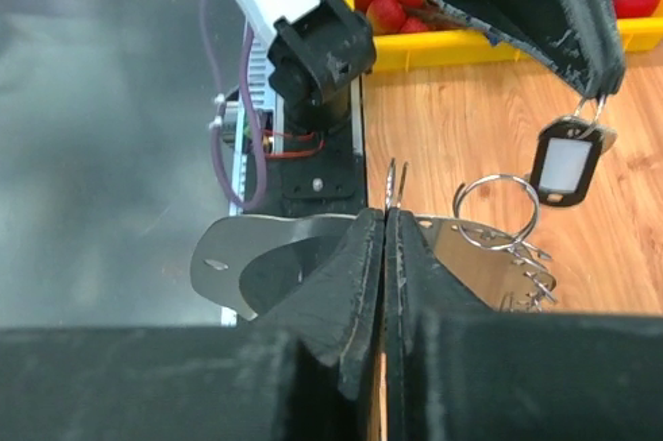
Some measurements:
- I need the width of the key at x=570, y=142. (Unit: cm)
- Maybe 2.3 cm.
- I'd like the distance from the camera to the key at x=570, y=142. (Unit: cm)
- Estimated at 20.1 cm.
